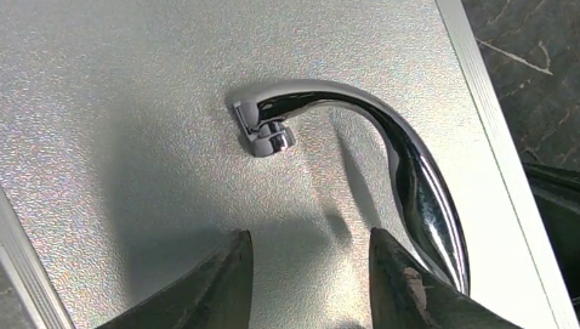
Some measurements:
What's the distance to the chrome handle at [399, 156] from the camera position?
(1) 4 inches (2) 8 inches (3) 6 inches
3
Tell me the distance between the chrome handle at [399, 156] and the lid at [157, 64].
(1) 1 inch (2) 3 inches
2
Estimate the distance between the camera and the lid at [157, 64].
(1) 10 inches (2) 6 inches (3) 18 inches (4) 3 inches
2
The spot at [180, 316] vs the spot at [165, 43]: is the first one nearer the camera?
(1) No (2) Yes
2
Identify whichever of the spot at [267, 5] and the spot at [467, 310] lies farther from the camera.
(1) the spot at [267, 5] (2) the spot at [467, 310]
1
